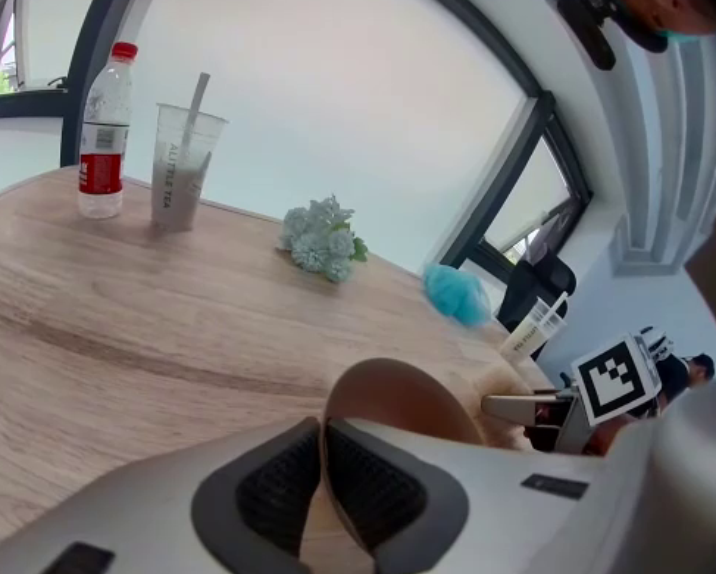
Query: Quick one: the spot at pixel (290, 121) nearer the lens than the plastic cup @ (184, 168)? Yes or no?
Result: no
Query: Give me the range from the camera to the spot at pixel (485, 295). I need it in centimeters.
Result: Estimated at 52.8 centimeters.
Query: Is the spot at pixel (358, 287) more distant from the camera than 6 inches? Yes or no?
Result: yes
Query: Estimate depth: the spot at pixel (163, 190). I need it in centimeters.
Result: Maybe 19.3 centimeters.
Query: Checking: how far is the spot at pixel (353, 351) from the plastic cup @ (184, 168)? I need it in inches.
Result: I get 11.4 inches.
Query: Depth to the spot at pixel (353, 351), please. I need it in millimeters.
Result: Maybe 232 millimeters.
